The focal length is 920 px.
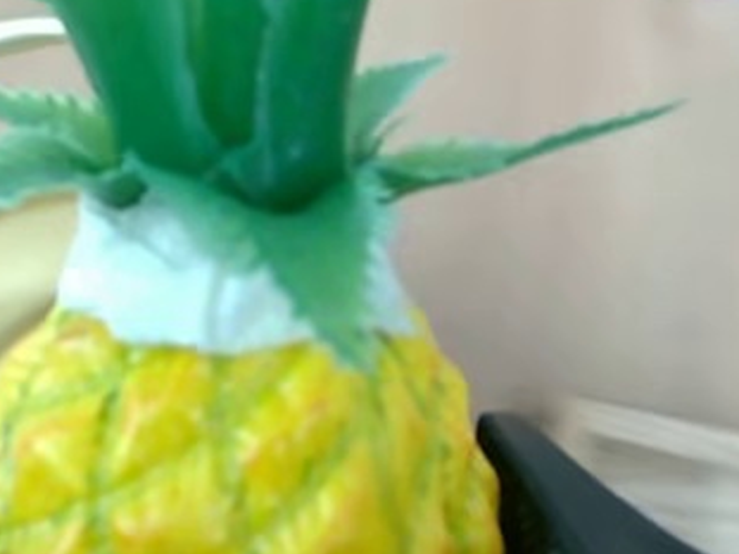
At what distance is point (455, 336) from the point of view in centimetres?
27.9

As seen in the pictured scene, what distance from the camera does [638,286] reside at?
0.28 m

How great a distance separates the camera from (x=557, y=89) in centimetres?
30.3

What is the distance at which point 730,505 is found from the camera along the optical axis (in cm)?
25.3

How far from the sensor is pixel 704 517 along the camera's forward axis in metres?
0.25

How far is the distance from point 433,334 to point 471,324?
1.2 cm

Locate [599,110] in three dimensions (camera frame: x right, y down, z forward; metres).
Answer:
(0.076, -0.055, 0.300)

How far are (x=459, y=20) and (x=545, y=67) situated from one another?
0.03 meters

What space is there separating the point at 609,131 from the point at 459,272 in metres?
0.07

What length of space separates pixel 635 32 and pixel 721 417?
13.0cm

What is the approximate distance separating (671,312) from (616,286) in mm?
18

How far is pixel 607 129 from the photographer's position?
295 millimetres

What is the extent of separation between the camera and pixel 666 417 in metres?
0.27

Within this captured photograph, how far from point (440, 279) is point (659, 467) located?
0.268 feet

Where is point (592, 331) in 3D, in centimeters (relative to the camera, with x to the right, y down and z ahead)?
(6.7, 1.6, 27.8)

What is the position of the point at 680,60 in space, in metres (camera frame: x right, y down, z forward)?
(0.104, -0.073, 0.305)

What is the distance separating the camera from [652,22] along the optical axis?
1.016ft

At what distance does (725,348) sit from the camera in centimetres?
27.5
